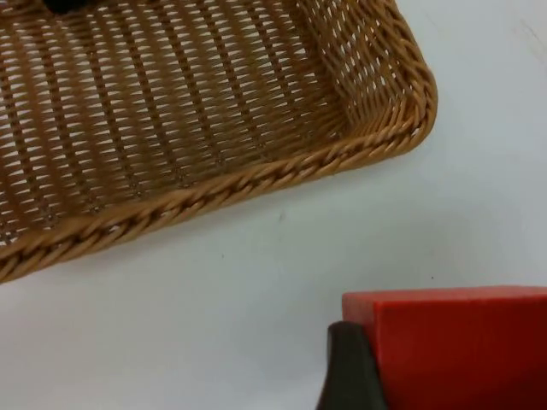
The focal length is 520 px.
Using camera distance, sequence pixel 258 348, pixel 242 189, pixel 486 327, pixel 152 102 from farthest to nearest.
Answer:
pixel 152 102 → pixel 258 348 → pixel 242 189 → pixel 486 327

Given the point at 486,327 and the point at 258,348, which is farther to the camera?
the point at 258,348

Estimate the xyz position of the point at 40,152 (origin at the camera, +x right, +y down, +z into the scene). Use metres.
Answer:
(-0.174, -0.051, 0.395)

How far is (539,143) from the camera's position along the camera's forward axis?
1.543ft

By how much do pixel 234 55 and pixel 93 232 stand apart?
0.799ft

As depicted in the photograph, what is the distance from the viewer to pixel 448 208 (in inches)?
17.18

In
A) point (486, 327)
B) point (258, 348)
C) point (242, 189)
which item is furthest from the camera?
point (258, 348)

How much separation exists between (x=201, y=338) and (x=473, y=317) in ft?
0.966

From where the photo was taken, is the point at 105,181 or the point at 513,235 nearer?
the point at 105,181

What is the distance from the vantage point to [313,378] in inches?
14.80

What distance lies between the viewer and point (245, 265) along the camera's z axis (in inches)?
15.65

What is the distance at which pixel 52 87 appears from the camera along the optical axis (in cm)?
41.5

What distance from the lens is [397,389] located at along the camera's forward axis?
103 millimetres

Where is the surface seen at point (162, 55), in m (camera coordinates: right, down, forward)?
(-0.092, -0.138, 0.439)

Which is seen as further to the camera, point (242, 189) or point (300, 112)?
point (300, 112)

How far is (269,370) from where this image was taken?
374 mm

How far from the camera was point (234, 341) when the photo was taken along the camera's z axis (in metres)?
0.378

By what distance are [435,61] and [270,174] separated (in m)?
0.280

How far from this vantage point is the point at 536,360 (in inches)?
4.04

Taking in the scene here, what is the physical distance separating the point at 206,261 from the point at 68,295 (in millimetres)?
99

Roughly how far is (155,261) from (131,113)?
0.400ft

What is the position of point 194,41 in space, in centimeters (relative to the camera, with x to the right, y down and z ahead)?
(-6.7, -15.3, 44.7)
